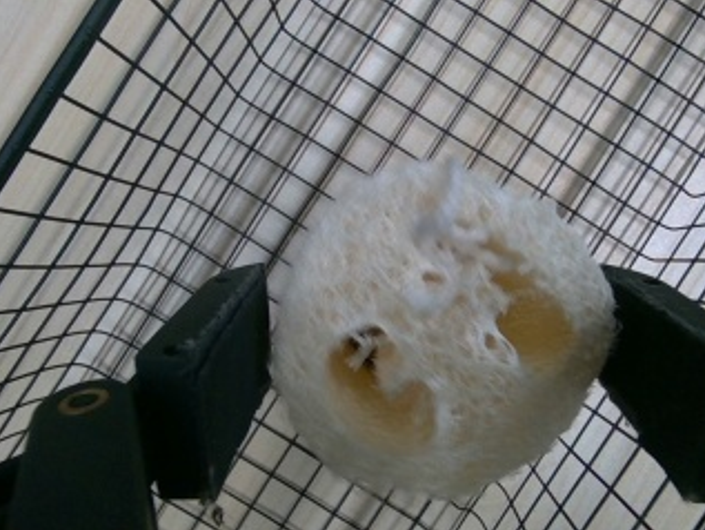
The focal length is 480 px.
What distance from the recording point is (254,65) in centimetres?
16.1

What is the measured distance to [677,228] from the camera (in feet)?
0.508

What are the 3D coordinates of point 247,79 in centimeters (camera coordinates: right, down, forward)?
(-3.4, -6.1, 16.2)

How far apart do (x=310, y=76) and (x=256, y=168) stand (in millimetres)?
36

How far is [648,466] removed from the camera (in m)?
0.158

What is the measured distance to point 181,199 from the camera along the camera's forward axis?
16.4 cm

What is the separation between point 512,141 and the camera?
0.159m

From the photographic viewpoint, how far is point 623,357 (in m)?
0.082

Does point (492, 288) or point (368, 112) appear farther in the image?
point (368, 112)

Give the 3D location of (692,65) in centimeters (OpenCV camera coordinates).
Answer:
(11.6, -6.8, 15.5)

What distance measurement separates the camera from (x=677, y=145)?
15.6cm

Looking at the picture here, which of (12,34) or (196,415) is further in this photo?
(12,34)

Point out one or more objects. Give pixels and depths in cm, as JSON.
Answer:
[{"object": "pale loofah sponge", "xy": [439, 337], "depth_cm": 7.0}]

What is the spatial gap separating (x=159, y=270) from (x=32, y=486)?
4.89 inches

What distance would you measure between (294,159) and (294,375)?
0.106m

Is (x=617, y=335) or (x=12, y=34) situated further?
(x=12, y=34)

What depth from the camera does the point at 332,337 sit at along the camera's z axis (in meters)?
0.071
